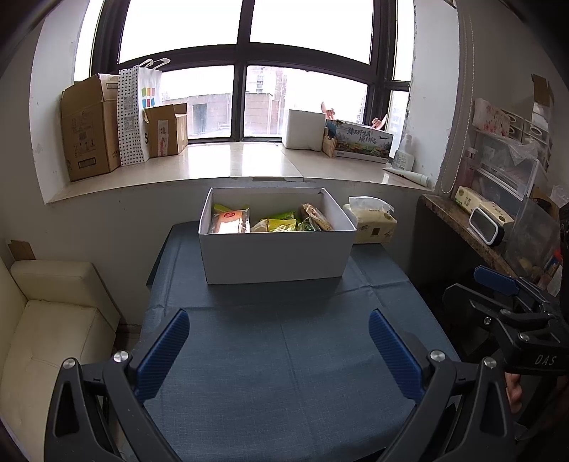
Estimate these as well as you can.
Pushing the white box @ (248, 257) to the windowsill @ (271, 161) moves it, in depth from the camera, farther
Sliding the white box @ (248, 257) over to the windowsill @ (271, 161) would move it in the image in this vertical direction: up.
